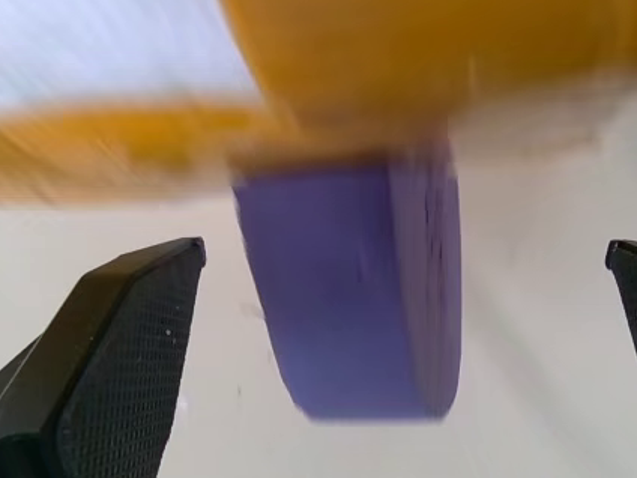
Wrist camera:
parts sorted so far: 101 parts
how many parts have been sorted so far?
101 parts have been sorted so far.
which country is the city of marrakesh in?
morocco
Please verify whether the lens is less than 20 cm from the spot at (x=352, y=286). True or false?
True
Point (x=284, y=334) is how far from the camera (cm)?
8.8 cm from the camera.
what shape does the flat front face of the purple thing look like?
it looks roughly like a four-sided block face, a bit narrower at the bottom.
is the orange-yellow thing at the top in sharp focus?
no, it's blurry
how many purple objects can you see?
just one
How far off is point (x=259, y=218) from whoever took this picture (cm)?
Roughly 8.2 cm.
